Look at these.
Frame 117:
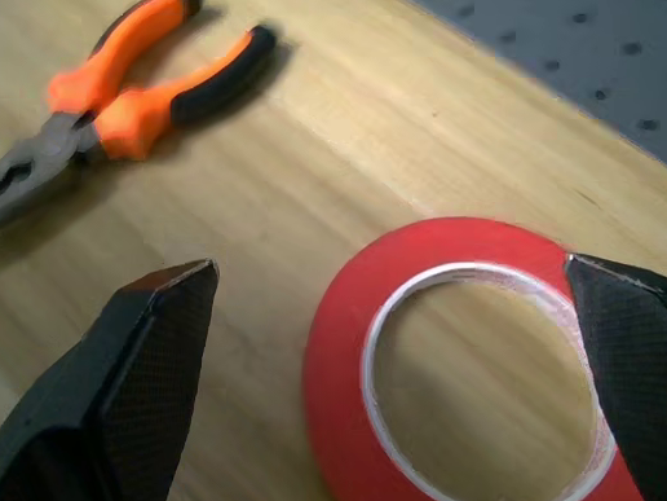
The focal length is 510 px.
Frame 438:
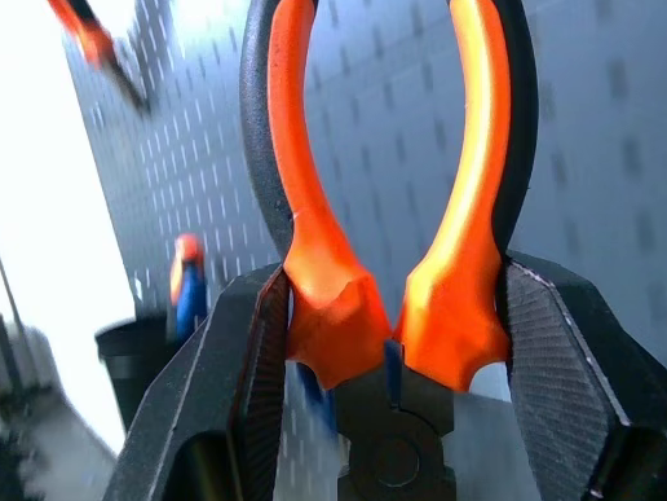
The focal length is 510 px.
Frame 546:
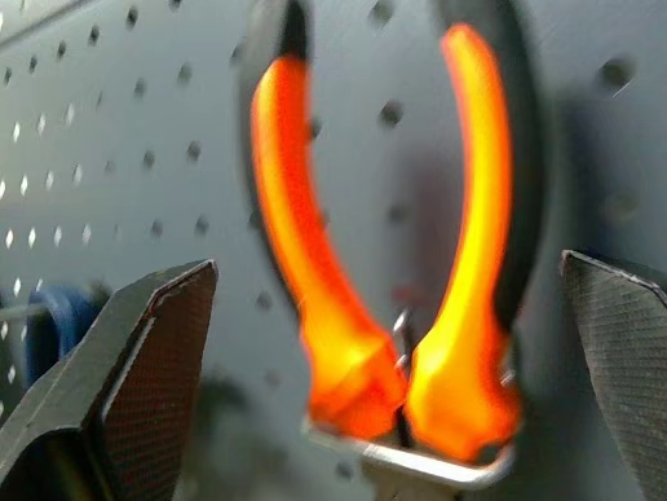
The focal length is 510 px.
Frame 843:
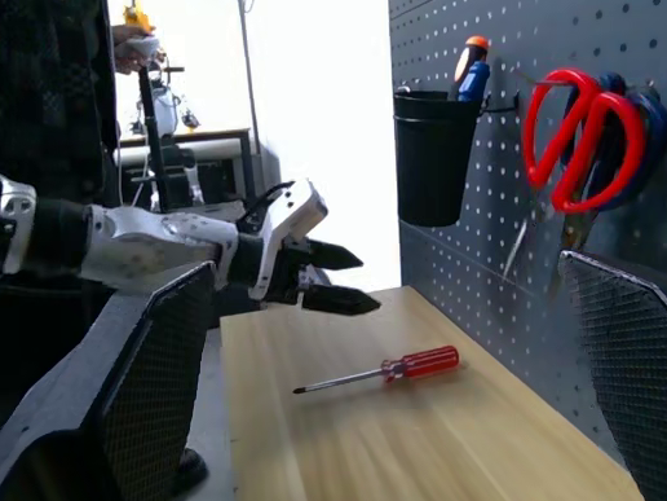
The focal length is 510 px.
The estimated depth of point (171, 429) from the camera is 0.077 m.
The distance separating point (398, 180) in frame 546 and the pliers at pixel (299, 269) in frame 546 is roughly 0.048 m.
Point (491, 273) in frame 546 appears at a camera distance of 0.088 m.
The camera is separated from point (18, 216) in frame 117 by 0.172 m.
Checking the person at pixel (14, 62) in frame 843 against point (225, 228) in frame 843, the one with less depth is point (225, 228) in frame 843.
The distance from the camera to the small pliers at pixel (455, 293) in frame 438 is 0.086 m.
